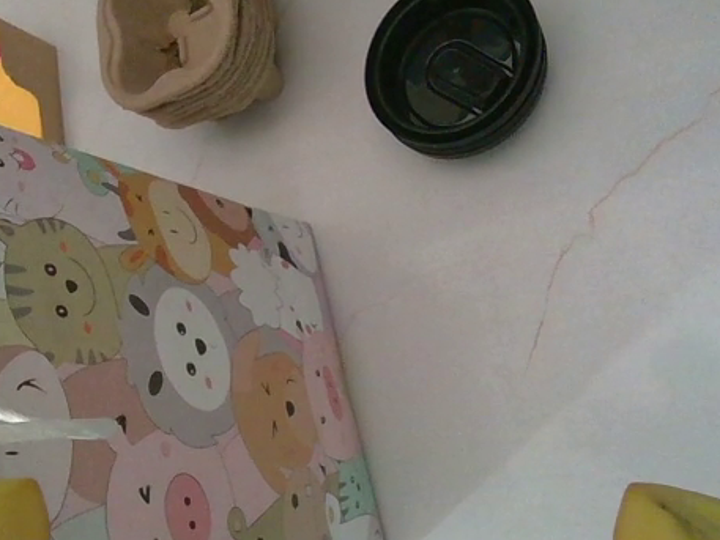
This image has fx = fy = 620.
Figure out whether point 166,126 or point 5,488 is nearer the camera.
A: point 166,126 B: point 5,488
B
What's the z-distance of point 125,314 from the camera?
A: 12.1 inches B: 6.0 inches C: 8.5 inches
C
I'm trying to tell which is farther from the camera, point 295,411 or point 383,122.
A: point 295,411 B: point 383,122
B
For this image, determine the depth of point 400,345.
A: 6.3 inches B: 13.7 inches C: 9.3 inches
B
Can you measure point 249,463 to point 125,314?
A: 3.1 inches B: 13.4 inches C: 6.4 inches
A
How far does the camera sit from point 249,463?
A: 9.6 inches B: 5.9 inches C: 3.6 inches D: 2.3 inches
A
